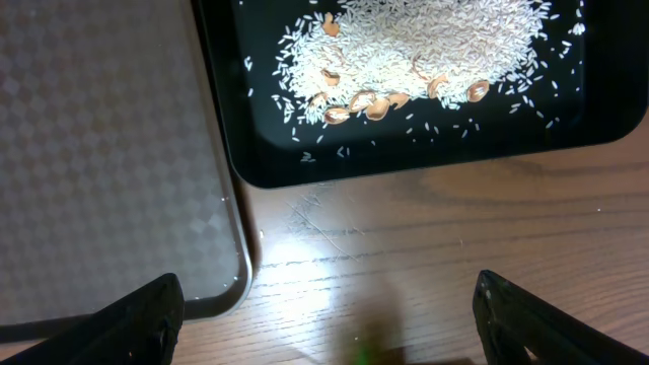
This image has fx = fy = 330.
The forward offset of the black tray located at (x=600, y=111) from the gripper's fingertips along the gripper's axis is 17.0 centimeters.
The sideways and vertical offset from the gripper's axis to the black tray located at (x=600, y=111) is 20.6 centimeters to the right and 1.8 centimeters up.
